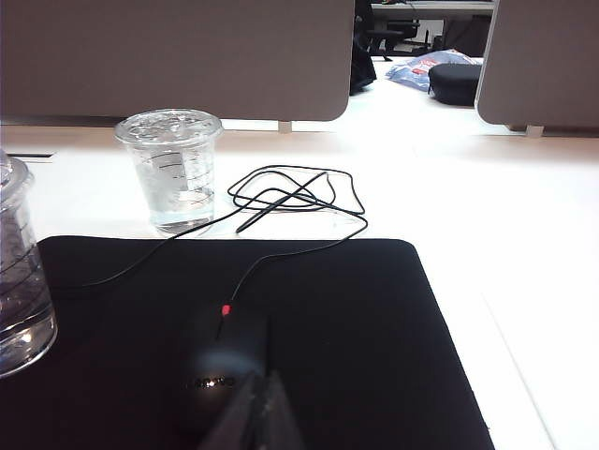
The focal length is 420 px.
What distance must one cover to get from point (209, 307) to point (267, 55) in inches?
17.46

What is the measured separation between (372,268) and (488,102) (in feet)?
1.386

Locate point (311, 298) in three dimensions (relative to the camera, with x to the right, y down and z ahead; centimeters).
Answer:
(0.5, 5.9, 33.6)

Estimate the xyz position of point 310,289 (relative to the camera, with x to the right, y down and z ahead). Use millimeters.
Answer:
(4, 53, 346)

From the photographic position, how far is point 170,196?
15.33 inches

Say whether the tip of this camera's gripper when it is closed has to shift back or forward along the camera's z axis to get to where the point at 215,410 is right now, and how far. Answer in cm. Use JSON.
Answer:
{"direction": "forward", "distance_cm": 13.7}

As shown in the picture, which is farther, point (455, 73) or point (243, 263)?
point (455, 73)

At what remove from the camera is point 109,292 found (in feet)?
1.119

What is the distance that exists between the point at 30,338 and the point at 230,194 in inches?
10.21

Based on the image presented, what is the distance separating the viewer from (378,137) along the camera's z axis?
0.679 metres

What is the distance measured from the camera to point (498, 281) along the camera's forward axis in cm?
36.2

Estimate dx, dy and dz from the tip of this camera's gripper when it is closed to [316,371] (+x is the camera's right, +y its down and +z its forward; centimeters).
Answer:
(1.7, 5.8, 17.9)

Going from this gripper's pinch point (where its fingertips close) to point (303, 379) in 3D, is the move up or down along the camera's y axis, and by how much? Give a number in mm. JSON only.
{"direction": "down", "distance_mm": 61}

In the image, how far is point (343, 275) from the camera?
36.3 centimetres

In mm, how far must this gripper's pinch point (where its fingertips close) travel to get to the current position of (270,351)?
199

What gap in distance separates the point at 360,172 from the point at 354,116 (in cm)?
25.0

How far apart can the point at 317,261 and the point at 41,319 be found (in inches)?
8.35

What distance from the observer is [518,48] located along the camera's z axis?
23.83 inches

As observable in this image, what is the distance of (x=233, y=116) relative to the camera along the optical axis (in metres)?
0.683

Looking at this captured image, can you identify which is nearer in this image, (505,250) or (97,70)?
(505,250)

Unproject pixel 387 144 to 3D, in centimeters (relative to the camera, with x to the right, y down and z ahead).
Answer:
(12.5, -12.0, 64.9)

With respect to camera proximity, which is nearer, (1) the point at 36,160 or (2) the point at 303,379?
(2) the point at 303,379

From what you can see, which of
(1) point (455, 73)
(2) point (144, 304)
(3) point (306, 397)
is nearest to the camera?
(3) point (306, 397)

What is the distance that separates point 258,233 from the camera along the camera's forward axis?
0.426 meters

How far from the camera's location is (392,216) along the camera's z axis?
45.9cm

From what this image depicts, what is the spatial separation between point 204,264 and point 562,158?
1.710 feet

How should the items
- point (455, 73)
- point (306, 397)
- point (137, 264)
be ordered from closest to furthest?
point (306, 397) < point (137, 264) < point (455, 73)
